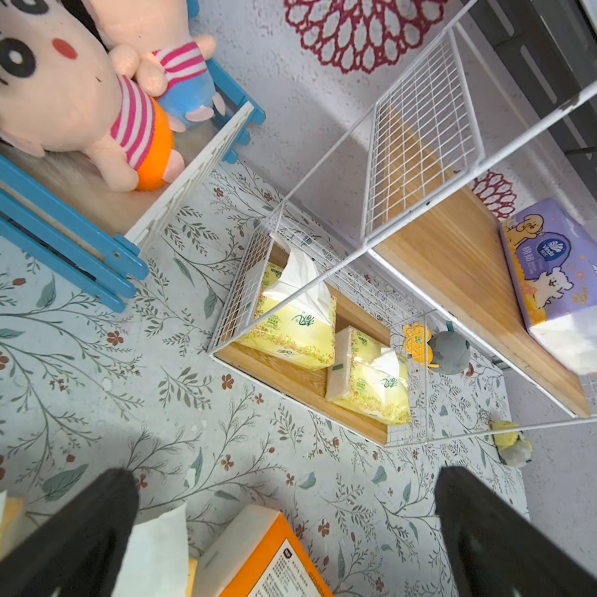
> If you swept your gaze across the photo from one side edge to the other, which edge, right or left, should you start from to reach the lavender tissue pack as early as possible?
a: right
b: left
a
> If the two vertical halves of the frame changed places, would the lavender tissue pack be found to the right of the centre line?
a: yes
b: no
b
